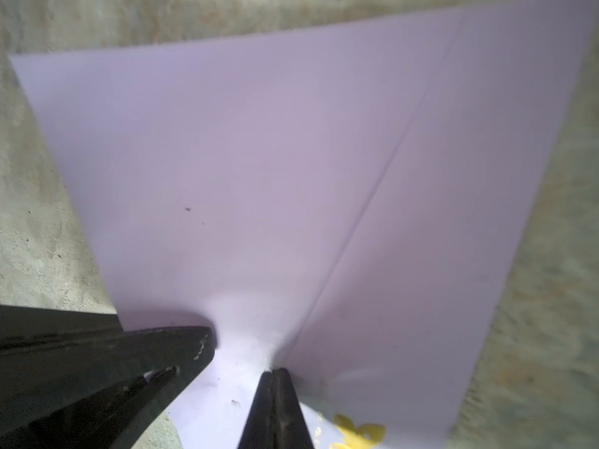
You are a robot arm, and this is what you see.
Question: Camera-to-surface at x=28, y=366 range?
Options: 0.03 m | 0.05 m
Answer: 0.05 m

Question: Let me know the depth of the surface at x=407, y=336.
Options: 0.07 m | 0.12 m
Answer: 0.07 m

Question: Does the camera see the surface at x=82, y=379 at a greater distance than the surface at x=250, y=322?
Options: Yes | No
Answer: No

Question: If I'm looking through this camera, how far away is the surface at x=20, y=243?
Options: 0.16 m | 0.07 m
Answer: 0.16 m

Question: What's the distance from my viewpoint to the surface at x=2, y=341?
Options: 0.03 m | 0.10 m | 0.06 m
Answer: 0.06 m

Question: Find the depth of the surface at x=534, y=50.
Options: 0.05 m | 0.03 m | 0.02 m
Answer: 0.05 m

